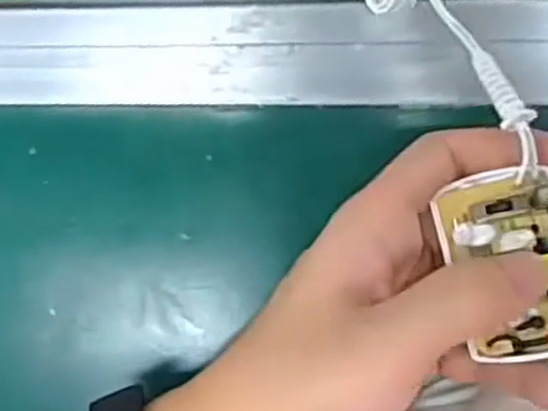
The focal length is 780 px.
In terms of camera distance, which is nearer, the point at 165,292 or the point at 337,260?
the point at 337,260

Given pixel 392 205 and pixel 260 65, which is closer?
pixel 392 205

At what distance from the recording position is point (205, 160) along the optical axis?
1.011ft

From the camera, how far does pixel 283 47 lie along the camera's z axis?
315mm

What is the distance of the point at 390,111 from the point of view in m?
0.31

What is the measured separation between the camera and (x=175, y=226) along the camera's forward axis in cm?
31.0

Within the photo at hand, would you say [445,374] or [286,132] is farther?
[286,132]

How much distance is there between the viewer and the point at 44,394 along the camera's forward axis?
308 mm

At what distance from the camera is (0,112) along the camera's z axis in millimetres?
309

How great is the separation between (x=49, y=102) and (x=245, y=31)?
0.09m

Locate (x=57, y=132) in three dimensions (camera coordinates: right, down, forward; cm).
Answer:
(-8.9, -3.0, 31.1)

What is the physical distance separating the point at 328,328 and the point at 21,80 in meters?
0.17

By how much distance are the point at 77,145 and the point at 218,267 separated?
76 mm

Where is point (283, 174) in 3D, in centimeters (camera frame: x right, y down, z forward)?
(0.3, -1.2, 31.2)

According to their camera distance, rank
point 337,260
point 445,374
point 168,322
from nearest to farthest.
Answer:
point 337,260
point 445,374
point 168,322

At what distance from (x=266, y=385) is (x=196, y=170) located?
0.10 meters

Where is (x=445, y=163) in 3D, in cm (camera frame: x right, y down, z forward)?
(5.6, -1.4, 26.8)

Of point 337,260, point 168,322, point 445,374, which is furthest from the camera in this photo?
point 168,322

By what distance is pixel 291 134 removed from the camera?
31.0 centimetres

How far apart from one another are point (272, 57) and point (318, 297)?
11.6cm

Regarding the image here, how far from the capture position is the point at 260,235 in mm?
312

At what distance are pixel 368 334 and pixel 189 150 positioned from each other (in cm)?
11.6

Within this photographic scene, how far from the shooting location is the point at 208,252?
1.017 ft
